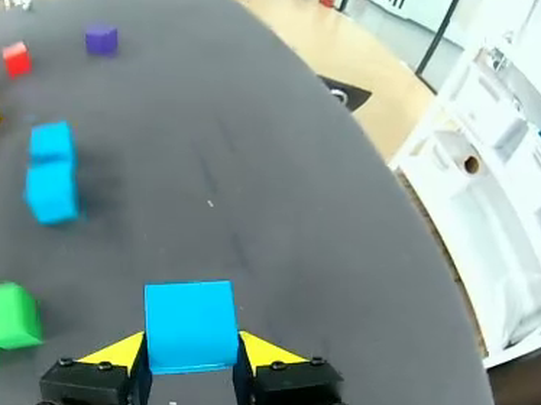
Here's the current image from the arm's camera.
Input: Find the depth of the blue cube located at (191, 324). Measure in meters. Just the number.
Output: 0.091
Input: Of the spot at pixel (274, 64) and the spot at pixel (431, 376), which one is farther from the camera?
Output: spot at pixel (274, 64)
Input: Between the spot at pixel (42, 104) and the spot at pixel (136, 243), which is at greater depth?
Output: spot at pixel (42, 104)
